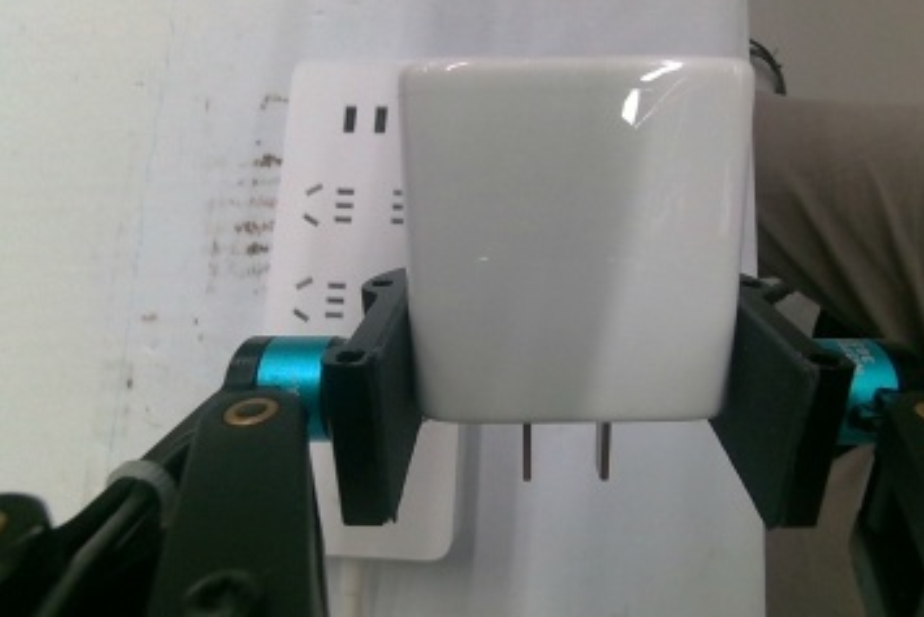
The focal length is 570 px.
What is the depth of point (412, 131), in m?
0.08
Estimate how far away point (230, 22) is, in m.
0.30
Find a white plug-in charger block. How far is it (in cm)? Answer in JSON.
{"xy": [576, 154], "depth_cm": 8.3}
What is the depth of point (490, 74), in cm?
8.1
